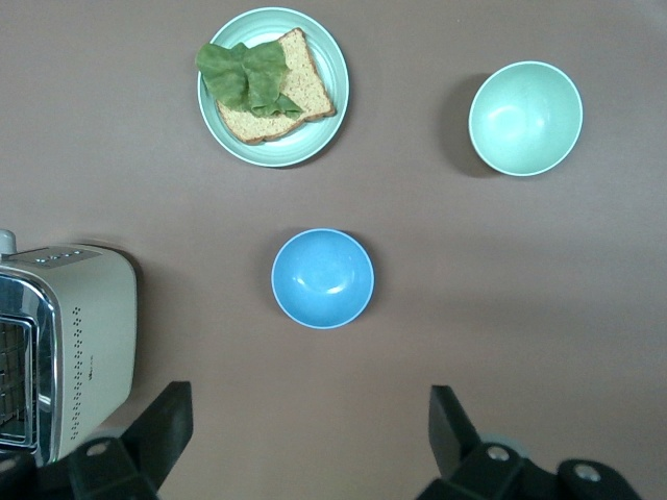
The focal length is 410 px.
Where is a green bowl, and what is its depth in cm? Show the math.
Pixel: (526, 109)
Endpoints: (525, 61), (525, 175)
Size in the image = 175 - 61 = 114 px
Physical size ≈ 13.5 cm
Distance from the camera = focal length × physical size / size in the image = 410 × 13.5 / 114 = 48.6 cm
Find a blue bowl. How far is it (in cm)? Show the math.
Pixel: (323, 278)
Endpoints: (271, 278), (373, 278)
Size in the image = 373 - 271 = 102 px
Physical size ≈ 13.9 cm
Distance from the camera = focal length × physical size / size in the image = 410 × 13.9 / 102 = 55.9 cm
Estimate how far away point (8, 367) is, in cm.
45.9
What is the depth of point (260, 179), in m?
0.570
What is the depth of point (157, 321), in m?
0.612
